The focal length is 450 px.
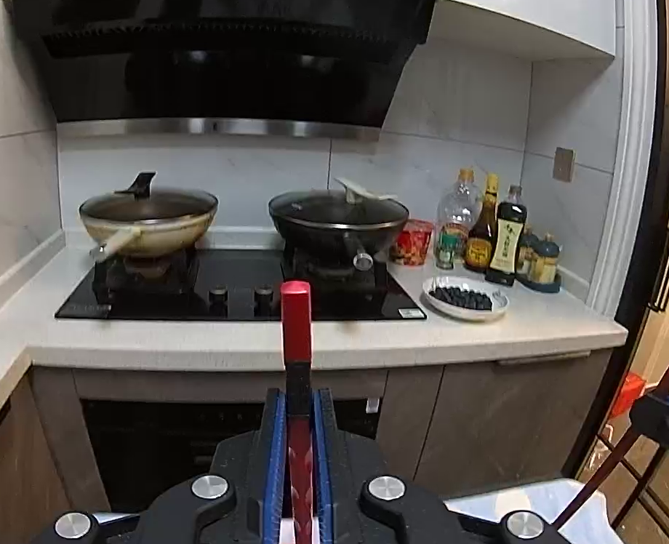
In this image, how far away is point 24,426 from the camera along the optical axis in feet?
2.080

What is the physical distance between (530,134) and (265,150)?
0.860 m

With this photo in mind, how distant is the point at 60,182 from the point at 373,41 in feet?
3.065

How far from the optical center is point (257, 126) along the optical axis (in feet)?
3.683

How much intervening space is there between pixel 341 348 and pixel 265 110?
0.662m

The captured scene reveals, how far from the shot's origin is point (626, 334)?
0.952 m

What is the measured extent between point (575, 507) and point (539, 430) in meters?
0.916

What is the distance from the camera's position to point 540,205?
4.268 feet

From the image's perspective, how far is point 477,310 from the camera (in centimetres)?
91.2

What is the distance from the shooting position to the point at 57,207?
110.1cm

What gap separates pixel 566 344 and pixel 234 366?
0.715 metres

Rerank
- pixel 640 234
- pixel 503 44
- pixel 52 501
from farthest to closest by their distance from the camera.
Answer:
pixel 503 44
pixel 640 234
pixel 52 501

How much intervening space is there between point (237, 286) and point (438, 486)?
69.2cm

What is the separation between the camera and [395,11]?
808 mm

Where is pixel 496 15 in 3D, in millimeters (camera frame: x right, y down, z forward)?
(372, -571, 838)

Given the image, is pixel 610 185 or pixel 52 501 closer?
pixel 52 501

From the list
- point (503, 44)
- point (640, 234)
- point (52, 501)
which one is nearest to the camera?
point (52, 501)

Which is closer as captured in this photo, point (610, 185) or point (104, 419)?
point (104, 419)

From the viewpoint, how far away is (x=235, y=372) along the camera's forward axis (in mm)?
762

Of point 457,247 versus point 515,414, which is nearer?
point 515,414

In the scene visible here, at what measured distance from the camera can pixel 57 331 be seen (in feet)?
2.323

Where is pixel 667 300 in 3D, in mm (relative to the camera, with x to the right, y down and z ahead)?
(867, 65, 923)

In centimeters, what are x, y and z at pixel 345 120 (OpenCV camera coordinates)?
(3.4, -40.5, 115.0)
